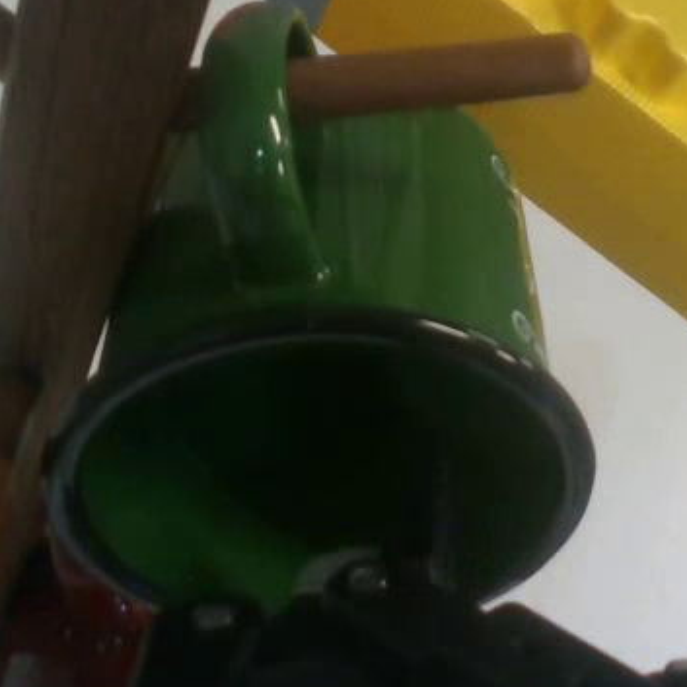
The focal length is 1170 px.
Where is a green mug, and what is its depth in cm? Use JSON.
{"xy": [302, 419], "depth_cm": 23.9}
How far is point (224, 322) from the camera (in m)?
0.175
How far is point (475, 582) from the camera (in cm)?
21.8
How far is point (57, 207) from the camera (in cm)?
18.1
